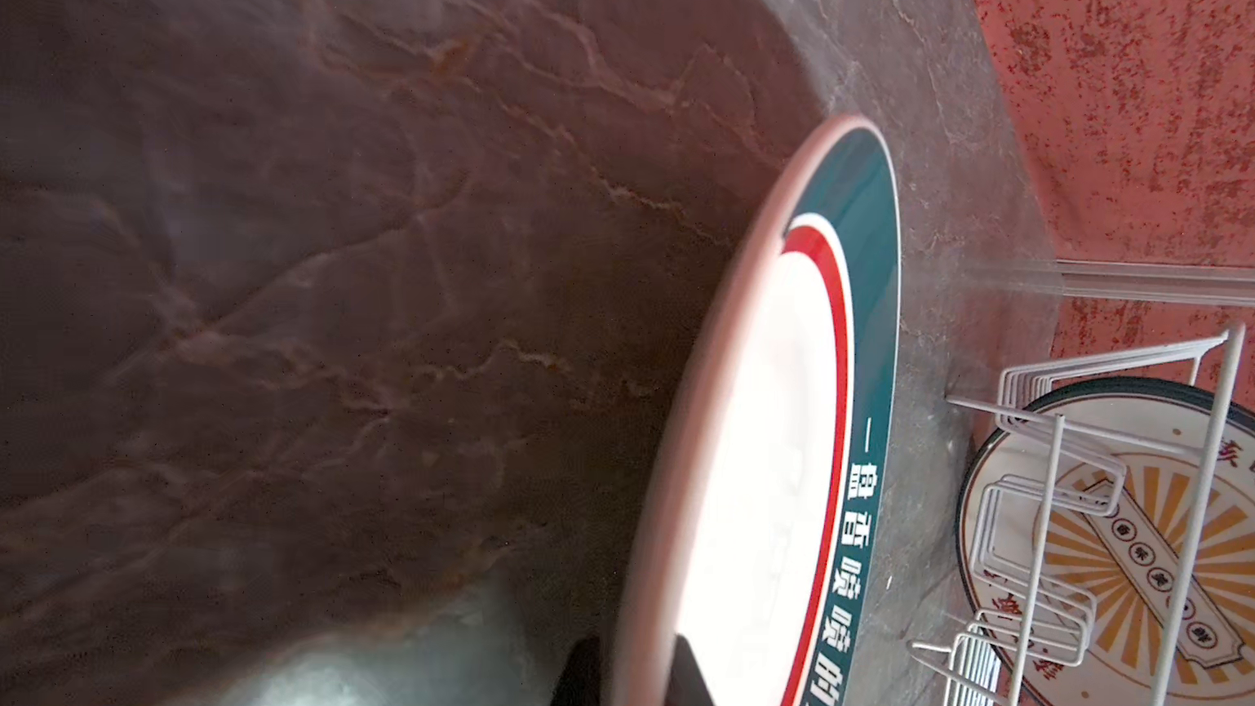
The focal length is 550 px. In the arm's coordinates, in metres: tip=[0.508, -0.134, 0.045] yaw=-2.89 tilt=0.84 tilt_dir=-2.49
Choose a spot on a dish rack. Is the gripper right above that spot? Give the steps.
Dish rack: at (1054, 618)
Where the gripper would land: (519, 597)
Error right in the image ≈ 0.360 m
Error up in the image ≈ -0.149 m
Image right, in the arm's axes = (cos(yaw), sin(yaw)) = (cos(-2.89), sin(-2.89)) = (-0.969, -0.249)
Image up, in the arm's axes = (-sin(yaw), cos(yaw)) = (0.249, -0.969)
Move = error right × image right + error up × image up = 0.360 × (-0.969, -0.249) + (-0.149) × (0.249, -0.969) = (-0.386, 0.055) m
Goal = tip + move = (0.508, -0.134) + (-0.386, 0.055) = (0.122, -0.079) m
Distance to move = √((-0.386)² + 0.055²) = 0.390 m
Lined up (within 0.02 m)? 0.390 ≥ 0.02, so no
